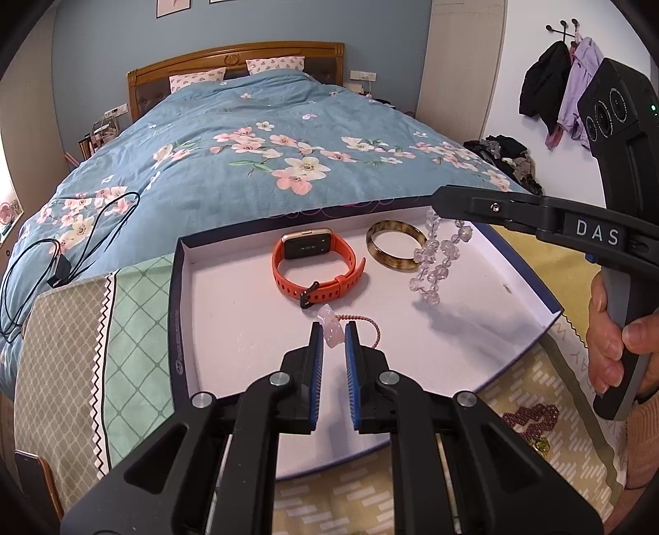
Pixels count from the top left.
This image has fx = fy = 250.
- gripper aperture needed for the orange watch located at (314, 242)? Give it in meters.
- About 0.067 metres.
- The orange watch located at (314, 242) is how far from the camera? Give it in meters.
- About 0.208 metres.
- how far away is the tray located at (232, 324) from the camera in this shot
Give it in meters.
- About 0.168 metres.
